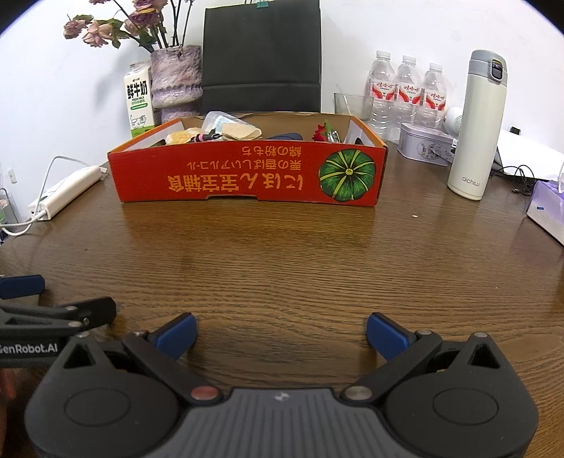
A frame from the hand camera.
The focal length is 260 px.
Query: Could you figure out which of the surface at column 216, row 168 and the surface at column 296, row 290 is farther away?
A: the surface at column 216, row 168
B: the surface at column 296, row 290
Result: A
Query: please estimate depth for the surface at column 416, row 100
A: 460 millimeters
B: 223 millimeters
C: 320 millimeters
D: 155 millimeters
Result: A
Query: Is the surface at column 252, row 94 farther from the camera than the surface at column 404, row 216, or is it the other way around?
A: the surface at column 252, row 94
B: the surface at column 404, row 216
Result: A
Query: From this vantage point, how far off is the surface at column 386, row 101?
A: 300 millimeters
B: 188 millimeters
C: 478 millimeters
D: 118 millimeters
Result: C
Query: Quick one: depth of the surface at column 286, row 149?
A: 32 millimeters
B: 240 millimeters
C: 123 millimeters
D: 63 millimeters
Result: B
